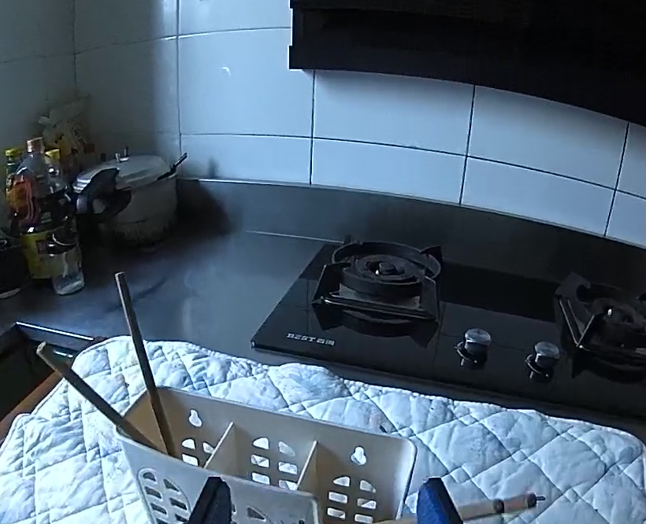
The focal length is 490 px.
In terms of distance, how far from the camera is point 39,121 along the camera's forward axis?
3.306 ft

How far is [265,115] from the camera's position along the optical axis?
105.2 centimetres

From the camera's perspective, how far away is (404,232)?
1.04 meters

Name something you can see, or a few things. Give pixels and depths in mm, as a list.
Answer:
- stove (488,337): 672 mm

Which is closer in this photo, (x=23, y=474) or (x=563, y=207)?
(x=23, y=474)

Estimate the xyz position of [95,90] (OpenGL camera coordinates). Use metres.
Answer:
(-0.581, 0.479, -1.126)

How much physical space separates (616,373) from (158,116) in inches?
43.77

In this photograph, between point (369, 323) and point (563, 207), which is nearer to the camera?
point (369, 323)

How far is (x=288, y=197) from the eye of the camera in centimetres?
108.3

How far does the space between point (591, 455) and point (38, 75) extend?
4.367 feet

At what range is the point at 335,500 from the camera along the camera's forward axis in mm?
325

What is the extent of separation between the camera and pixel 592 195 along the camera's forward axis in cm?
91.0

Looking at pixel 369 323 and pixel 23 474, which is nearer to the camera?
pixel 23 474

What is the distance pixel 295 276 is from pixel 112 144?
0.67 metres

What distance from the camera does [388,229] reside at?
104.5 centimetres

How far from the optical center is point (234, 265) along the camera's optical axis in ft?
3.12

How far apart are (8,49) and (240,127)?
60.5cm

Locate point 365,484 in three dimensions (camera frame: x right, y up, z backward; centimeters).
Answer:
(3.0, -15.2, -30.9)
